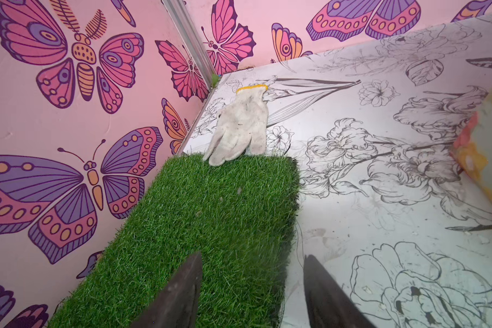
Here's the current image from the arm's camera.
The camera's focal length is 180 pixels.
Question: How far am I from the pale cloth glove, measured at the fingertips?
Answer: From the fingertips, the distance to the pale cloth glove comes to 31.4 cm.

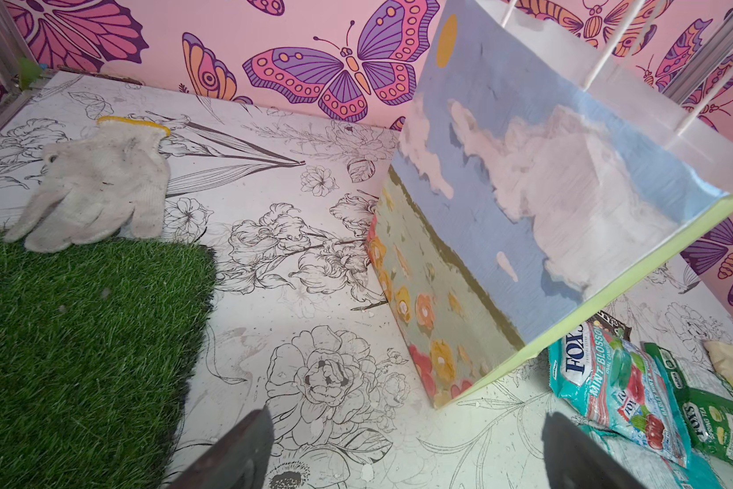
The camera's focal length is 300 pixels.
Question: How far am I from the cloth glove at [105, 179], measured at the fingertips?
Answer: From the fingertips, the distance to the cloth glove at [105, 179] comes to 43.8 cm.

